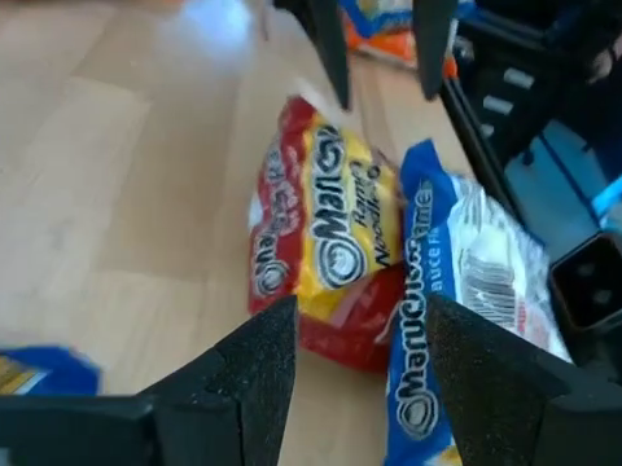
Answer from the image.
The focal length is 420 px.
Question: which direction should the robot hand go, and how much, to face the red-and-yellow Maruchan packet at (x=324, y=215) straight on
Answer: 0.9 centimeters to the left, 0.9 centimeters up

Question: What's the fingertip-to-target distance if the target is the blue packet at (x=477, y=260)?
Answer: roughly 6.5 centimeters

Question: Along the approach direction, how far must the gripper still advance to reach the red-and-yellow Maruchan packet at (x=324, y=215)?
Answer: roughly 5.5 centimeters

